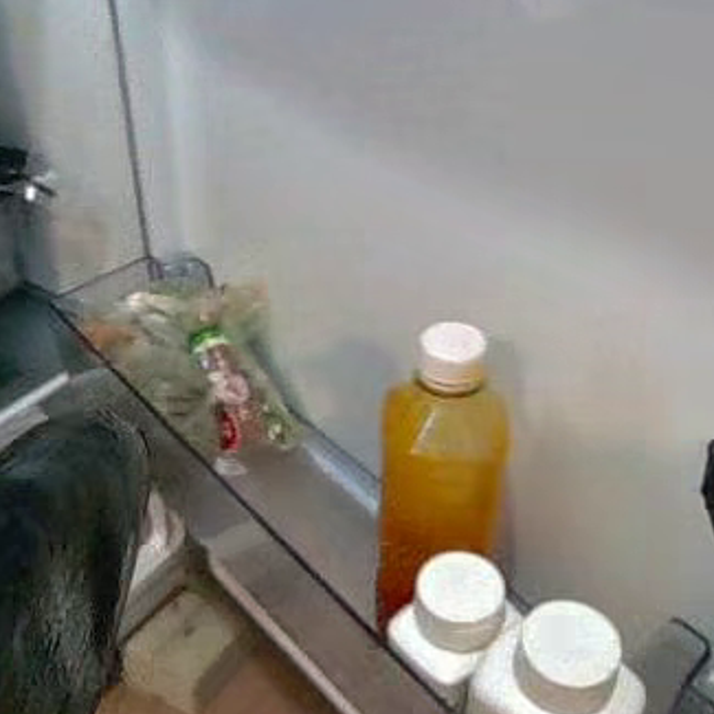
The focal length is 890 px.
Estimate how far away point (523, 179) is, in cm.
38.2
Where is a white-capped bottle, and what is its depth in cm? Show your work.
Location: (460, 611)
Edges: (417, 671), (491, 564)
Span in the image = √((491 - 417)² + (671 - 564)²) = 130 px
Actual span ≈ 5.7 cm
Distance = focal length × actual span / span in the image = 890 × 5.7 / 130 = 39.0 cm
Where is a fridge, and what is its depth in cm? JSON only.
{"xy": [712, 139], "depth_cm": 30.9}
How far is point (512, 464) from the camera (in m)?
0.458
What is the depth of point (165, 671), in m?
0.887
